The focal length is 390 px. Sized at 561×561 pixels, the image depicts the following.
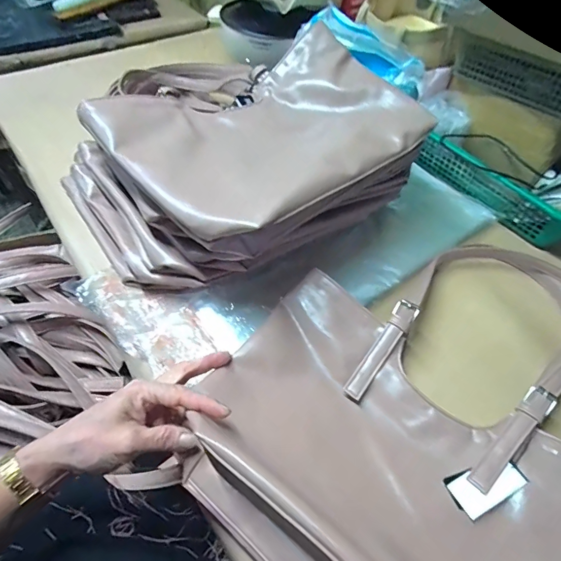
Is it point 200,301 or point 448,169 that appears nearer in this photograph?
point 200,301

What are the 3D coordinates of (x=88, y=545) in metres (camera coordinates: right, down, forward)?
(-0.178, 0.245, 0.364)

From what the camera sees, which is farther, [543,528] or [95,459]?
[543,528]

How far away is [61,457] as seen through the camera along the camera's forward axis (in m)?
0.30

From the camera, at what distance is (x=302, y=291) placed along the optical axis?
1.522 feet

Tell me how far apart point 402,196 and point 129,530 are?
0.58m

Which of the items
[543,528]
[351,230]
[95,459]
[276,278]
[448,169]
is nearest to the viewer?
[95,459]

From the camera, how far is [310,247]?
0.53m

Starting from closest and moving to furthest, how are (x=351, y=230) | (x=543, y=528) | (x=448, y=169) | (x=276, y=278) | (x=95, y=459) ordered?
(x=95, y=459) → (x=543, y=528) → (x=276, y=278) → (x=351, y=230) → (x=448, y=169)

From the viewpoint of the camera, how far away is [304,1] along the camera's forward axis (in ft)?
2.28

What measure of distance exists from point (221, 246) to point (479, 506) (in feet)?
1.12

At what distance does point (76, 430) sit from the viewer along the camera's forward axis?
0.32 meters

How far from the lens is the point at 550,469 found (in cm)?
37.1

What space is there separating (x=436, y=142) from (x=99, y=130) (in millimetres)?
509

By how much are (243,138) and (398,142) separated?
0.624 feet

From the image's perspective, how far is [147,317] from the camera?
0.45m

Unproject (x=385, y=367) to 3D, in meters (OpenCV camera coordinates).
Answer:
(0.115, 0.095, 0.431)

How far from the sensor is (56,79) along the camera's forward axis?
2.851 ft

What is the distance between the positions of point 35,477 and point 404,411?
0.34 m

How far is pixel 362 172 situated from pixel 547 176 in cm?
38.6

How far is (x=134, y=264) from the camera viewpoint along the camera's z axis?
47.7cm

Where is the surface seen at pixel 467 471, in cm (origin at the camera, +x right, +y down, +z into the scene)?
(17.7, 18.1, 37.2)

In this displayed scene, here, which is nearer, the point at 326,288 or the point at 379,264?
the point at 326,288
